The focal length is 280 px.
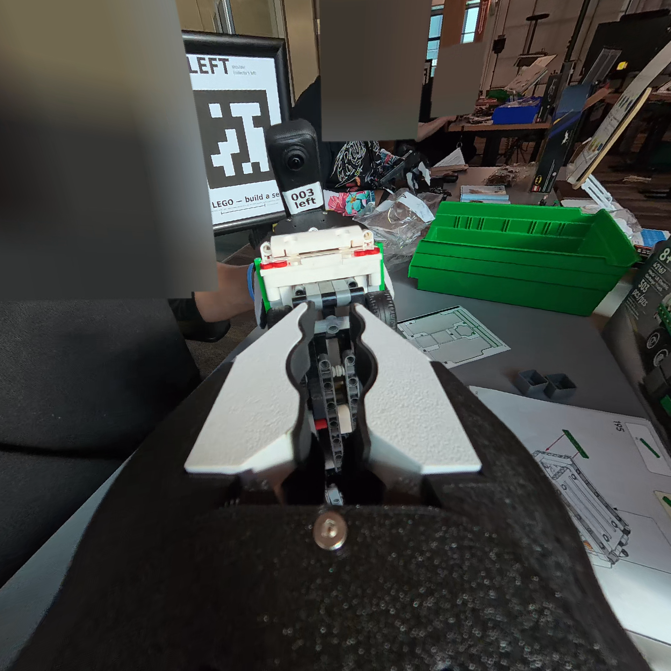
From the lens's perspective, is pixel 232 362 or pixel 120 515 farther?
pixel 232 362

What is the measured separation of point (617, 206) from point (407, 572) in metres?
1.42

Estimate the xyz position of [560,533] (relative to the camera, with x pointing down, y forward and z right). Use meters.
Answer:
(0.037, 0.052, 0.042)

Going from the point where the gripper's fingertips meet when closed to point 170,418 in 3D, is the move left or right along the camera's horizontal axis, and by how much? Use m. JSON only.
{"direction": "left", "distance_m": 0.044}

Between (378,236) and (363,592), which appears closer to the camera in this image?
(363,592)

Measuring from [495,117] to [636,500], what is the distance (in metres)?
2.79

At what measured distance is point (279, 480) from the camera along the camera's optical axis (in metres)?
0.07

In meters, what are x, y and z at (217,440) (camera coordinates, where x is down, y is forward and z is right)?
(0.026, 0.069, -0.029)

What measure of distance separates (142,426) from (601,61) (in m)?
3.04

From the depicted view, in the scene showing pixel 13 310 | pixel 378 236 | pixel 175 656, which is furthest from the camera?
pixel 378 236

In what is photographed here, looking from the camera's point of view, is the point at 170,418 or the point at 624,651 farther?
the point at 170,418

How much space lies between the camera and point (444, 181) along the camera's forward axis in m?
1.36

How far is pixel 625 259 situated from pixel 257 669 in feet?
1.84

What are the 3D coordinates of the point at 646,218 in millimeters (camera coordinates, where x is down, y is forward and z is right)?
(-1059, 2557, 2823)

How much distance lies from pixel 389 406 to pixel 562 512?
1.59 inches

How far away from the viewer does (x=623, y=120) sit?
0.73 metres

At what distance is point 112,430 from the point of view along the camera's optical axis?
30.7 centimetres

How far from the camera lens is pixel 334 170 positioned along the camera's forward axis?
101.5 centimetres

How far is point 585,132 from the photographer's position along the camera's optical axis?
12.037ft

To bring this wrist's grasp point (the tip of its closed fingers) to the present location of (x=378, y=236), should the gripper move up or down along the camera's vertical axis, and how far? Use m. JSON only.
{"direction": "up", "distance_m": 0.197}

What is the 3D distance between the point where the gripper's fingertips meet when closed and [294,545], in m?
0.12

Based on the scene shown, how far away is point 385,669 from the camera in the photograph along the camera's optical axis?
36 millimetres

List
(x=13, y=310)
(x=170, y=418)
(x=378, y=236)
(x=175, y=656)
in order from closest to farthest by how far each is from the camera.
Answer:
(x=175, y=656) < (x=170, y=418) < (x=13, y=310) < (x=378, y=236)

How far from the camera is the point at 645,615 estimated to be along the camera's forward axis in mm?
188

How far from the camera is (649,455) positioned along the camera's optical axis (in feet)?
0.90

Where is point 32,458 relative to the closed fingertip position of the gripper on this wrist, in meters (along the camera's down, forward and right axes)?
(0.123, 0.094, -0.265)

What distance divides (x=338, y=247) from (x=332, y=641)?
0.536ft
